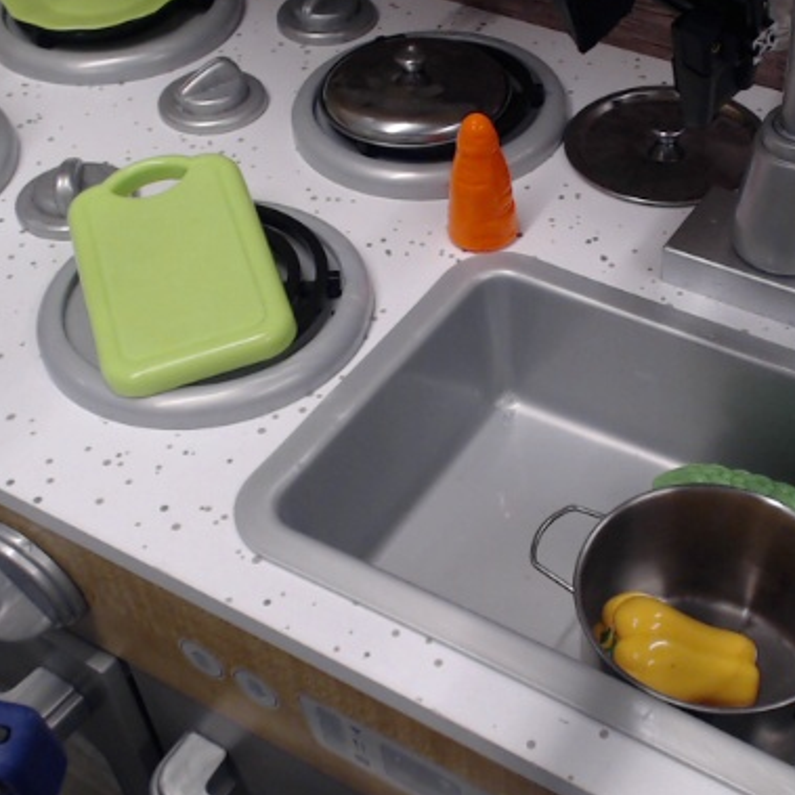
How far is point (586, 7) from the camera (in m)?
0.442
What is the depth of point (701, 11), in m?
0.385
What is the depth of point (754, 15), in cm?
38.0
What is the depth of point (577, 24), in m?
0.444
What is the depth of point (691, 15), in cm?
38.5
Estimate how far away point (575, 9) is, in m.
0.439
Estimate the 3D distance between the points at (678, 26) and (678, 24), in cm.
0.1
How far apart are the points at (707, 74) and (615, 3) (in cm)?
7.2
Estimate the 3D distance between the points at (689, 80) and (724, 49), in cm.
2.0
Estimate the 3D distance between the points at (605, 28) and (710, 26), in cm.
8.3
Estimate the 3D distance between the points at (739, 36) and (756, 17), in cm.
0.8
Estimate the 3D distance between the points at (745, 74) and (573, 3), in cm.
6.4
